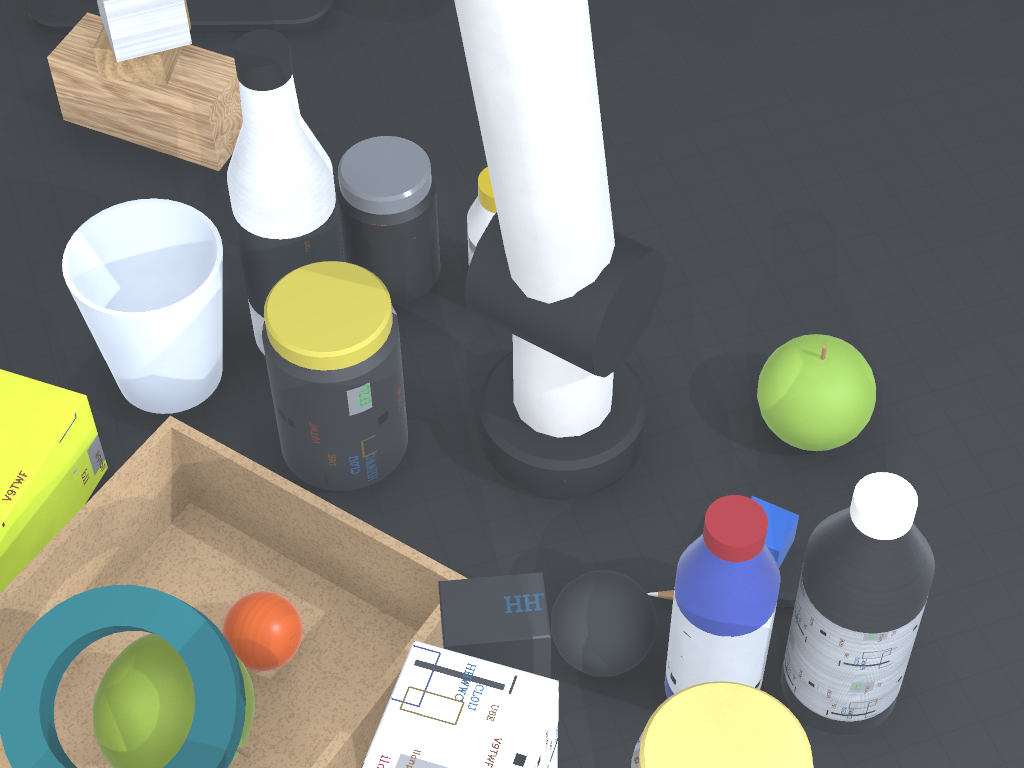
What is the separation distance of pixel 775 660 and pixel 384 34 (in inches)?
22.29

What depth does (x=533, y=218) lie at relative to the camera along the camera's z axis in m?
0.923

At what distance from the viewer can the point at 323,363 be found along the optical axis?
1.012m

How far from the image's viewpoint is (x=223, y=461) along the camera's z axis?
1.034 m

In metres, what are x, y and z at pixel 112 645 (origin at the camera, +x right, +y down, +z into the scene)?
(-0.219, 0.143, 1.039)

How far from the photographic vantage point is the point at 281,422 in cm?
107.5

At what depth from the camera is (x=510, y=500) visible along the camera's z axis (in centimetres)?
110.1

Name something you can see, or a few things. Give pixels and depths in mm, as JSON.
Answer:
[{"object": "jar", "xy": [390, 214], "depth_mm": 1132}, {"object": "bottle", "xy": [277, 175], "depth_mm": 1046}]

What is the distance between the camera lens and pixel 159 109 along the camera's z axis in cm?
124.9

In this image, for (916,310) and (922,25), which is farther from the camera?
(922,25)

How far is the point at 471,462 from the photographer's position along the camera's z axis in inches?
44.02

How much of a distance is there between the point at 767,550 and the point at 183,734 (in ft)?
0.983

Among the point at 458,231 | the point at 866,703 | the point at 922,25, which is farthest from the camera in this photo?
the point at 922,25

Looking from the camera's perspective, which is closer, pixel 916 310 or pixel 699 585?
pixel 699 585

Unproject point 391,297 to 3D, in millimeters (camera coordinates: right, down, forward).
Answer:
(-75, -54, 1183)

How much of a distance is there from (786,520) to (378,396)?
0.780 ft

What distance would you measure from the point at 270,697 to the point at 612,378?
261 mm

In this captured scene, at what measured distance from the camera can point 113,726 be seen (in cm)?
93.3
